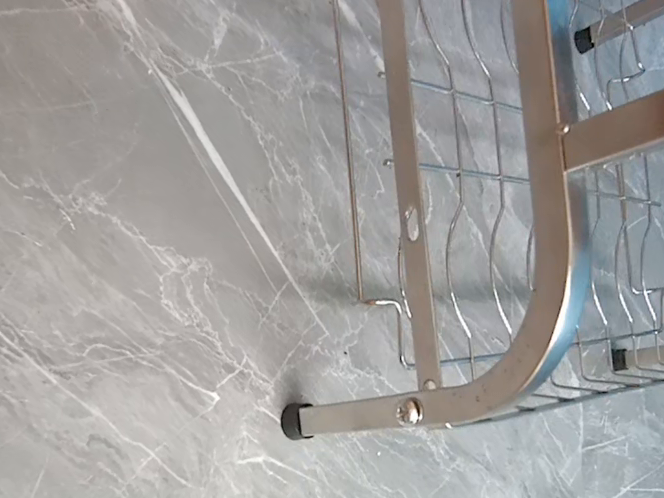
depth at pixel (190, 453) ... 27cm
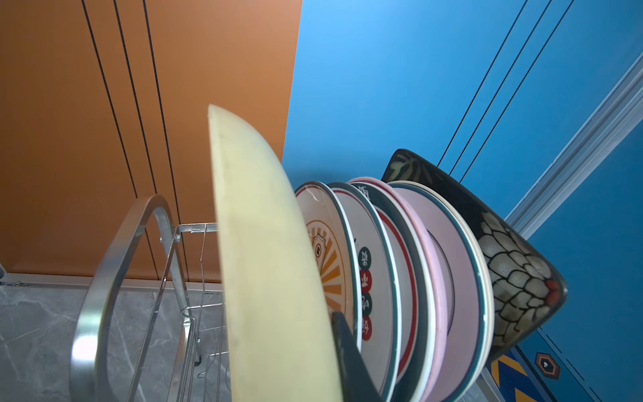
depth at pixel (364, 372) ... 6cm
